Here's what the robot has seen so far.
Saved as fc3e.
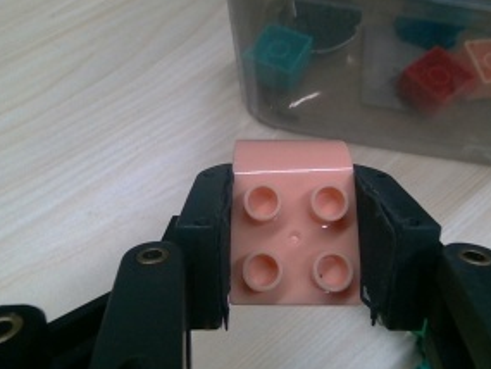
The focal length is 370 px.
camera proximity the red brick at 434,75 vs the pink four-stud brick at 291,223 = pink four-stud brick
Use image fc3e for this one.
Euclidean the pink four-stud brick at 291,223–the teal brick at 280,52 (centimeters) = 9.1
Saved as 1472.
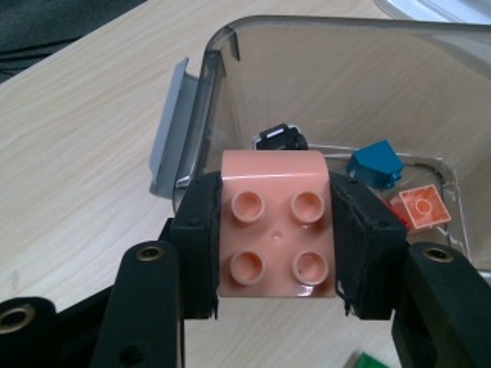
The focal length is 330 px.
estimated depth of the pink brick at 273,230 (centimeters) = 10.5
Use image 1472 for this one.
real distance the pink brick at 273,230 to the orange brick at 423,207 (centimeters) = 21.0
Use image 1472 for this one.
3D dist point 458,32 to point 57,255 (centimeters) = 34.6
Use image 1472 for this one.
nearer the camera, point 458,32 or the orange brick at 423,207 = point 458,32
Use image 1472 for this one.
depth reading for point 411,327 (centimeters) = 7.1
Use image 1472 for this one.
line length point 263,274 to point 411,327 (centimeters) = 4.1
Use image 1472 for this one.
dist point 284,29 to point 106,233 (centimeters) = 22.2
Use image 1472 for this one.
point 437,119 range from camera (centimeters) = 28.3
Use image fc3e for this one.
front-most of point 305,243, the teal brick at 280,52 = point 305,243
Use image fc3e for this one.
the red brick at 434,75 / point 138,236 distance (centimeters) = 16.9
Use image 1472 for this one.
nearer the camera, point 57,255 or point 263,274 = point 263,274
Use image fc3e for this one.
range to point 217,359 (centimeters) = 18.8
